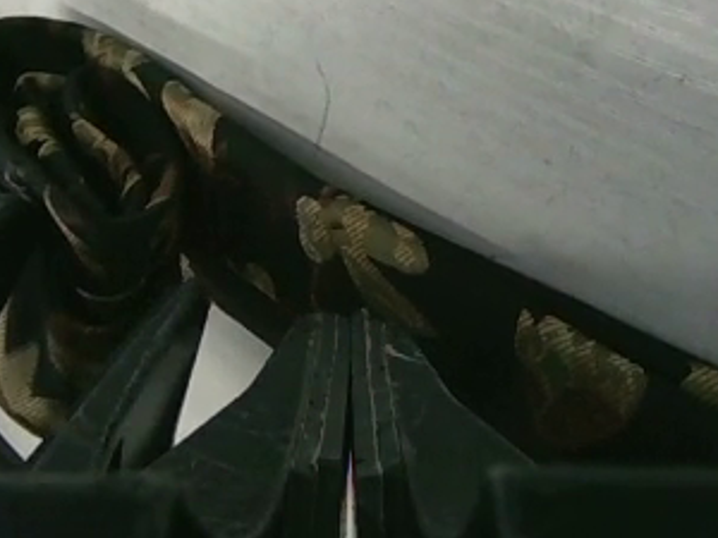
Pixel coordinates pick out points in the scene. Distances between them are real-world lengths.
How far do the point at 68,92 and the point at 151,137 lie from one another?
0.023 meters

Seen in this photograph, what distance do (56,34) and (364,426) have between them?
14.4cm

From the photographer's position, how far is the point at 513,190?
0.143 metres

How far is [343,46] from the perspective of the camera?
0.505 feet

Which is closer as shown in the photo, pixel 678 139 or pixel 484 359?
pixel 678 139

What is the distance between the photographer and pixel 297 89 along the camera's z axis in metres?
0.168

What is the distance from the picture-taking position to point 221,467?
0.273 feet

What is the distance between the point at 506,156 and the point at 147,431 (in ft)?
0.231

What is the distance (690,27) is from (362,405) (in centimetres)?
5.8

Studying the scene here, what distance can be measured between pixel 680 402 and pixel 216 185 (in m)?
0.095

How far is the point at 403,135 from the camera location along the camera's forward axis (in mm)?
155

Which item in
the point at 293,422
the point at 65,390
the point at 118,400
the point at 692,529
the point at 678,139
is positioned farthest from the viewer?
the point at 65,390

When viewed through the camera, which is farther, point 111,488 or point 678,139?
point 678,139

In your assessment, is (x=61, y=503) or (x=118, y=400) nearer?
(x=61, y=503)

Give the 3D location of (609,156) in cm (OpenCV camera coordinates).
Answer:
(3.4, -1.5, 12.7)

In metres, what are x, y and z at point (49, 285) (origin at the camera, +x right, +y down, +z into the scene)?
(-0.060, 0.003, 0.182)

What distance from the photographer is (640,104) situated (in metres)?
0.119

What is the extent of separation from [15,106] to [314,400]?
12.4 centimetres

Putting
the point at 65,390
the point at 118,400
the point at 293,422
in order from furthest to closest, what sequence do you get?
the point at 65,390
the point at 118,400
the point at 293,422

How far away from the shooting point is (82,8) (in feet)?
0.686

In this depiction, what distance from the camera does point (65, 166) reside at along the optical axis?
17.9cm

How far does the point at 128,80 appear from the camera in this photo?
0.193 m

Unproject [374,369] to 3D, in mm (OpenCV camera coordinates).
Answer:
(2, 12, 112)
